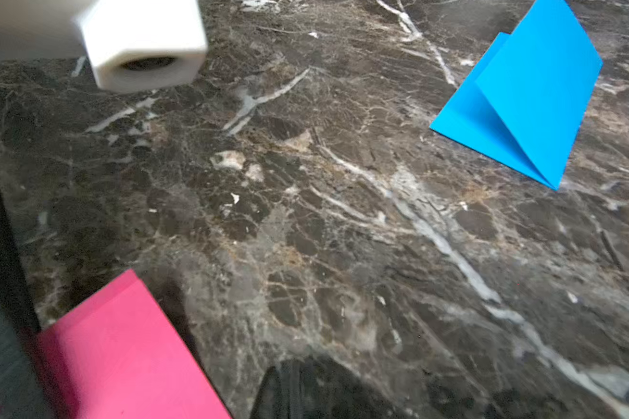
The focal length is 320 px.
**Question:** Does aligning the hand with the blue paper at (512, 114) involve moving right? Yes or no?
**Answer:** yes

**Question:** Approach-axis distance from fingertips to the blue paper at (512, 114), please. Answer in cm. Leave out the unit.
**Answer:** 8.1

